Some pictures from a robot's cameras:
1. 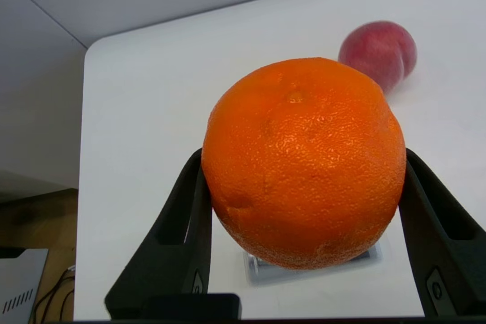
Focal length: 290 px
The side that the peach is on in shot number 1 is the right.
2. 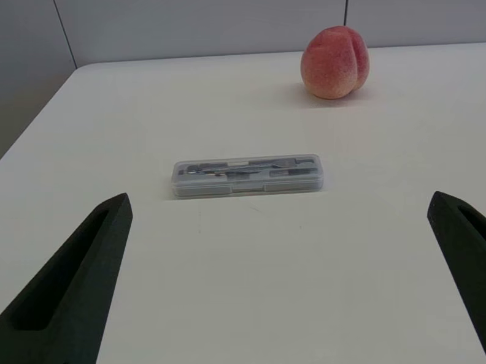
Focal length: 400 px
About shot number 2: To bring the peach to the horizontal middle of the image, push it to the left.
